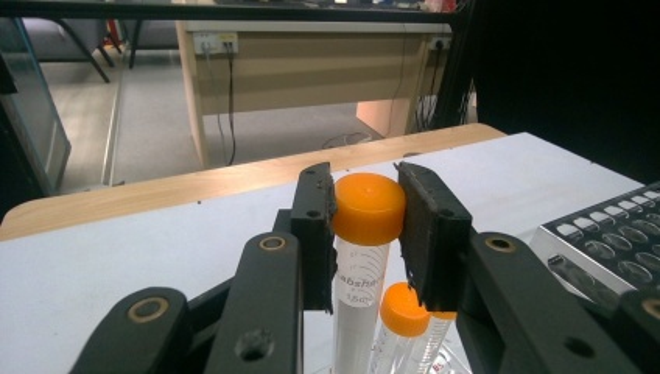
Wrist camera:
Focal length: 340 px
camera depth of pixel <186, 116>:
2.3 m
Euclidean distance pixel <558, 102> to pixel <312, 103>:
1.0 m
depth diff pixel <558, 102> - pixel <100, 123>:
-1.0 m
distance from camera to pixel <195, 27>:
1.3 m
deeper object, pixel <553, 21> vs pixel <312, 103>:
Pixel <312, 103>
